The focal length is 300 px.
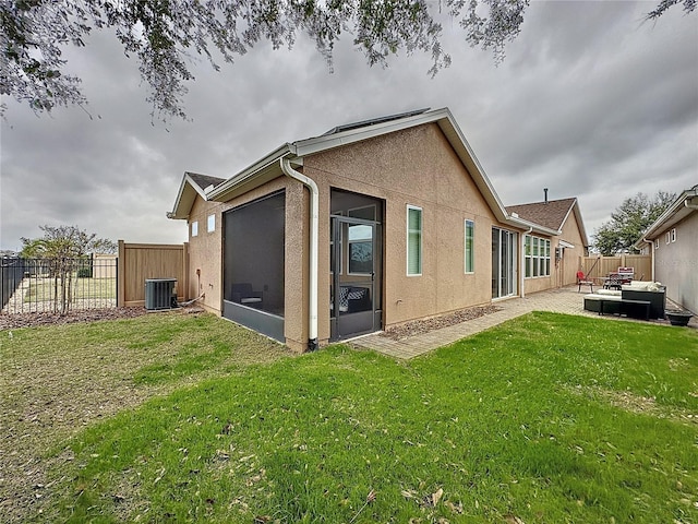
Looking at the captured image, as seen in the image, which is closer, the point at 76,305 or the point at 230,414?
the point at 230,414

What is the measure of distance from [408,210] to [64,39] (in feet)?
20.3

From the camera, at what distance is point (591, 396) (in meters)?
3.68

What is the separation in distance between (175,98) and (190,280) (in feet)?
27.9

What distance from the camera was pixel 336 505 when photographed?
2.00 meters

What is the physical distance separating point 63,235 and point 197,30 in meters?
8.27

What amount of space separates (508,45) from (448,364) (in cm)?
484

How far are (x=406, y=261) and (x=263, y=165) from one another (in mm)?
3764

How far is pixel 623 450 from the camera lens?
2594mm

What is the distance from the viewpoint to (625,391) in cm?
385

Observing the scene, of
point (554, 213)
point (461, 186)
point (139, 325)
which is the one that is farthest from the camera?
point (554, 213)

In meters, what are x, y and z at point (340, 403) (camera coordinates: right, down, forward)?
(-0.09, 1.57, 3.36)

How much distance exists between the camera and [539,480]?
7.35 ft

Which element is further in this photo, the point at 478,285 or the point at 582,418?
the point at 478,285

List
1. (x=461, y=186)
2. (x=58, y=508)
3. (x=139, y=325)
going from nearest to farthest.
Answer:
1. (x=58, y=508)
2. (x=139, y=325)
3. (x=461, y=186)

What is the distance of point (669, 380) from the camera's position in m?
4.08

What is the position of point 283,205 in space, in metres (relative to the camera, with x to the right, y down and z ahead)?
(-1.78, -1.52, 8.17)

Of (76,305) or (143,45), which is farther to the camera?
(76,305)

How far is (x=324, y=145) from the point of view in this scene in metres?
5.20

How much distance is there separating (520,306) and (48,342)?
41.9 ft

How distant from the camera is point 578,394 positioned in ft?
12.2

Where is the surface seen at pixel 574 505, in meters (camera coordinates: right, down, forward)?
(1.49, 1.62, 2.00)

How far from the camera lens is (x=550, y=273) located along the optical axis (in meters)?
16.9
